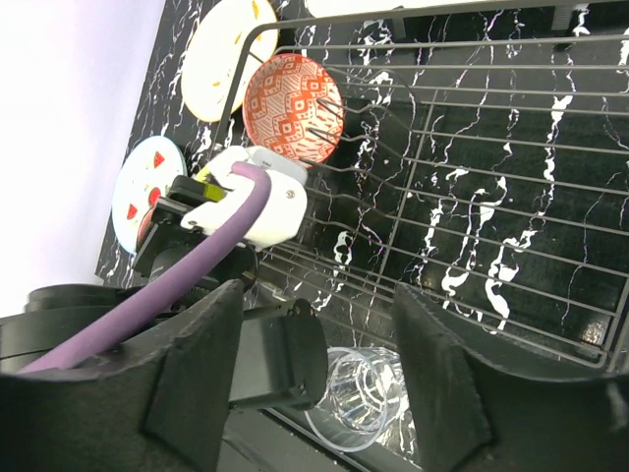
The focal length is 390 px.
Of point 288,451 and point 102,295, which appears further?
point 288,451

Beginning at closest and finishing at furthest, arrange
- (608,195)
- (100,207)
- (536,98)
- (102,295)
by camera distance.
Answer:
(102,295)
(608,195)
(536,98)
(100,207)

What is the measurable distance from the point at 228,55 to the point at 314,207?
307 mm

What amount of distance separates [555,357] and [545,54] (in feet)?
0.891

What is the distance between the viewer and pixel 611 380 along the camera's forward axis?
0.134 ft

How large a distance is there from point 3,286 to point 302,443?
597 mm

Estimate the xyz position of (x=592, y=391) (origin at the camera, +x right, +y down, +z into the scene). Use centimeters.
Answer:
(3.1, 1.7, 4.3)

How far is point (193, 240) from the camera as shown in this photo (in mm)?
262

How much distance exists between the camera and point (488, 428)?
2.60 inches

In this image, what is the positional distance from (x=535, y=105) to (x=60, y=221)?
2.544ft

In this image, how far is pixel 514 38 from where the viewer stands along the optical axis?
0.369m

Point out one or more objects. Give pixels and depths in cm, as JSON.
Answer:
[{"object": "rack", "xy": [472, 177], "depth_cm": 37.4}]

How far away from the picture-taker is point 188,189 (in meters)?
0.257

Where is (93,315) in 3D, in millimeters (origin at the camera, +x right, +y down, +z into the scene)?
(-99, 33, 169)

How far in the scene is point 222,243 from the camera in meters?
0.128

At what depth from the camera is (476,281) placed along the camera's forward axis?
0.360 meters

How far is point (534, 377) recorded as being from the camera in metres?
0.057

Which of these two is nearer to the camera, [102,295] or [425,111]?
[102,295]
